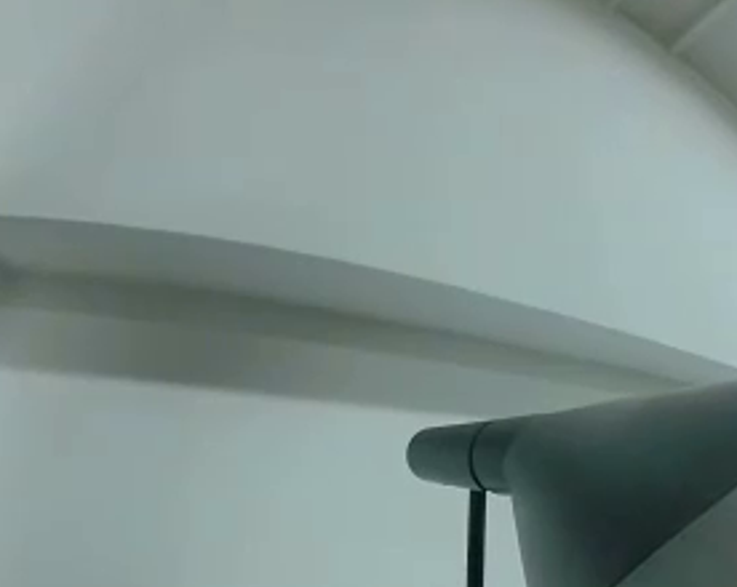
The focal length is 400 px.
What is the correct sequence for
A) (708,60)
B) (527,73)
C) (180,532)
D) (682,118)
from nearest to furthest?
(180,532)
(527,73)
(682,118)
(708,60)

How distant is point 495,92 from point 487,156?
22.3 cm

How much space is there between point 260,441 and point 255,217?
313mm

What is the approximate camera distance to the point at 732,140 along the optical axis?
128.9cm

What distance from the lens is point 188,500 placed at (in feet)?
1.822

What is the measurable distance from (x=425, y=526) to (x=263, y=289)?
45.3 cm

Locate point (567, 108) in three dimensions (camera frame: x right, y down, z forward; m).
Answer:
(0.445, -0.490, 0.929)

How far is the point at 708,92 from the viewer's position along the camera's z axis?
56.42 inches

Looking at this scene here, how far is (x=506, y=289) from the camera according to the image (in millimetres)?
621

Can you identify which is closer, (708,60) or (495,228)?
(495,228)

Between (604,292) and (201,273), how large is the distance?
67.7 centimetres

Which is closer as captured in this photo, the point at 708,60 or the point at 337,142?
the point at 337,142

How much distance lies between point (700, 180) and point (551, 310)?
913 millimetres

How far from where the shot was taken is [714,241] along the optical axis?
0.879m

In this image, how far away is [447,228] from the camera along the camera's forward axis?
25.75 inches

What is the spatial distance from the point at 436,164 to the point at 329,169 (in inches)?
7.14

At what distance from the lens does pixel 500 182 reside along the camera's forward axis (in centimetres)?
73.5

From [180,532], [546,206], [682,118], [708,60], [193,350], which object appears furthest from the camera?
[708,60]

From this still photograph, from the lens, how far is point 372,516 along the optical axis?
57.2 centimetres

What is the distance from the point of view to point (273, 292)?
2.265 feet

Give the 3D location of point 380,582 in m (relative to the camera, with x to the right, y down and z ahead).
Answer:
(-0.014, 0.423, 0.522)

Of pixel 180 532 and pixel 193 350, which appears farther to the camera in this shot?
pixel 193 350

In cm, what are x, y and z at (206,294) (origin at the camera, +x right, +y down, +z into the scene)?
(-26.2, -0.5, 70.8)
